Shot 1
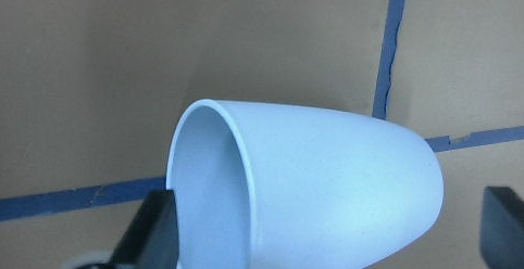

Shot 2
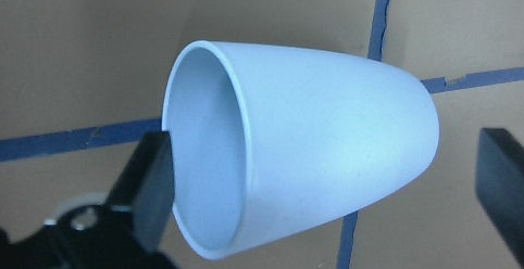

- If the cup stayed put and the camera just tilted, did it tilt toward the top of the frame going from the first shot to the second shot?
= no
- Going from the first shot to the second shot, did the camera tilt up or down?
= down
